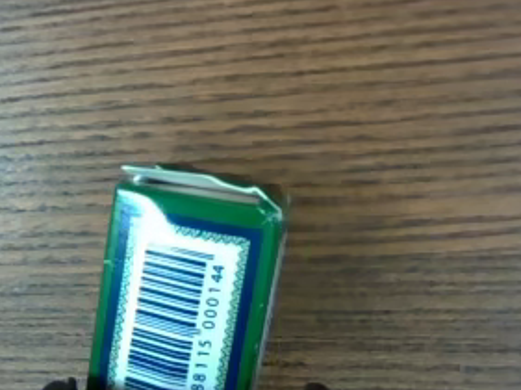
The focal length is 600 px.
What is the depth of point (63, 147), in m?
0.124
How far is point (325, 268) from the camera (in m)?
0.117
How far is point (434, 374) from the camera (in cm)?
11.5
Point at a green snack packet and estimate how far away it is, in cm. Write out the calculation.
Pixel: (195, 244)
Endpoints: (95, 335), (260, 363)
Size in the image = √((260 − 95)² + (363 − 335)²) = 167 px
True size ≈ 2.4 cm
Depth = focal length × true size ÷ size in the image = 600 × 2.4 ÷ 167 = 8.6 cm
